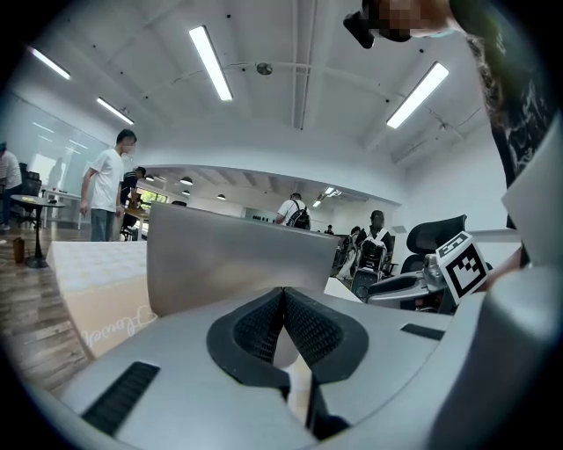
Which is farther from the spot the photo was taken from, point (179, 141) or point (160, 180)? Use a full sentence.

Depth comparison of point (179, 141) and point (160, 180): the farther is point (160, 180).

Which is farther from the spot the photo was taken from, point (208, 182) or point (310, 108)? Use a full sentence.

Depth comparison of point (208, 182) and point (310, 108): the farther is point (208, 182).

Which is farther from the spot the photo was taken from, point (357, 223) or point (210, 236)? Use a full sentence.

Depth comparison of point (357, 223) and point (210, 236): the farther is point (357, 223).

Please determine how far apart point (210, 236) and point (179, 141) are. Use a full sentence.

The real-world distance between point (210, 236) and point (179, 141) is approximately 16 feet.

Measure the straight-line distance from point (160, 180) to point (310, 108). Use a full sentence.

The distance separating point (160, 180) and point (310, 108) is roughly 23 feet.

